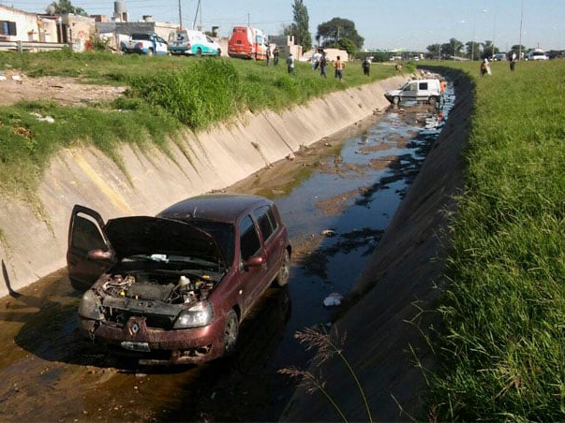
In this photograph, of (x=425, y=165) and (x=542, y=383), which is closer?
(x=542, y=383)

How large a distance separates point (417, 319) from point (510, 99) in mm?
15127

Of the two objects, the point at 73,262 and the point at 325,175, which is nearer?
the point at 73,262

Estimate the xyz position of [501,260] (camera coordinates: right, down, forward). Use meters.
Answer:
(1.92, 0.43, 5.04)

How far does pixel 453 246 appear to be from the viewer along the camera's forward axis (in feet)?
20.7

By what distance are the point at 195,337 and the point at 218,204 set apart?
2.64 meters

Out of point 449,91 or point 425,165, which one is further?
point 449,91

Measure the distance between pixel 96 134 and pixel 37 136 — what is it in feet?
6.48

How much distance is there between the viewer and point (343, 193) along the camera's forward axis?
1828 cm

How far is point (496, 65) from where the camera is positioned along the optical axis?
2827 inches

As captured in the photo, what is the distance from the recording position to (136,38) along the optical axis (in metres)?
41.5

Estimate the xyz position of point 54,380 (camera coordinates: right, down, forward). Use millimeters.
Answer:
(-2674, 1989, 6996)

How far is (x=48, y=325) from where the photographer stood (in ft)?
28.3

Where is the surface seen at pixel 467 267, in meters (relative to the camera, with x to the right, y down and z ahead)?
(1.65, 0.50, 5.17)

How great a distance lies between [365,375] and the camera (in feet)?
17.8

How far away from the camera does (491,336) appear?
3724mm

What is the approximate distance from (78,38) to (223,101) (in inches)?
1004

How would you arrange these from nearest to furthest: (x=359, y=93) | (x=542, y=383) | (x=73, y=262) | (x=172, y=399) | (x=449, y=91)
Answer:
1. (x=542, y=383)
2. (x=172, y=399)
3. (x=73, y=262)
4. (x=359, y=93)
5. (x=449, y=91)

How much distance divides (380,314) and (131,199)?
335 inches

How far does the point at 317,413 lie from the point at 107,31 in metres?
63.2

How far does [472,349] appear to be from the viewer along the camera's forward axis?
144 inches

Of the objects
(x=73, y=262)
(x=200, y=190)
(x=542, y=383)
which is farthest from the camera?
(x=200, y=190)

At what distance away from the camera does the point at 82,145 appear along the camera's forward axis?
13.9 metres
